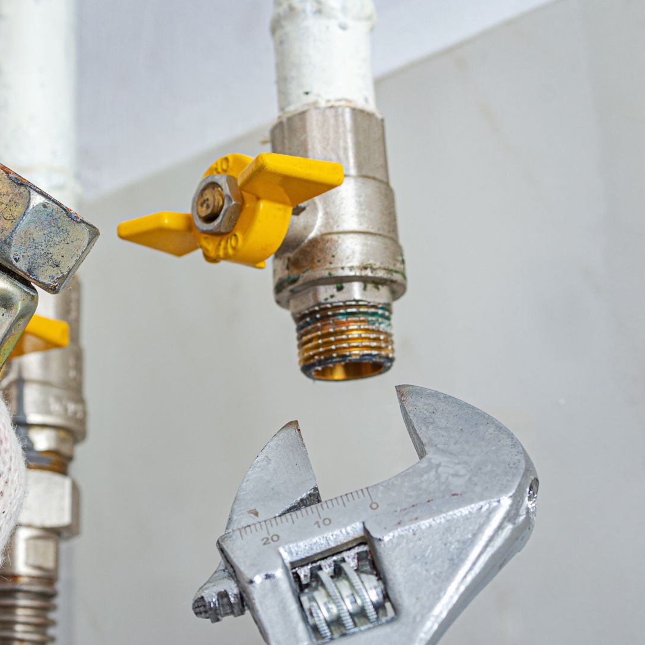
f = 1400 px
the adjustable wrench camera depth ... 8.7 inches
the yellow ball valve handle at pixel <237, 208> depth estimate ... 11.3 inches
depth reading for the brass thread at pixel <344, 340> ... 11.8 inches
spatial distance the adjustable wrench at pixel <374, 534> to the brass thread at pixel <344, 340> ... 3.3 inches
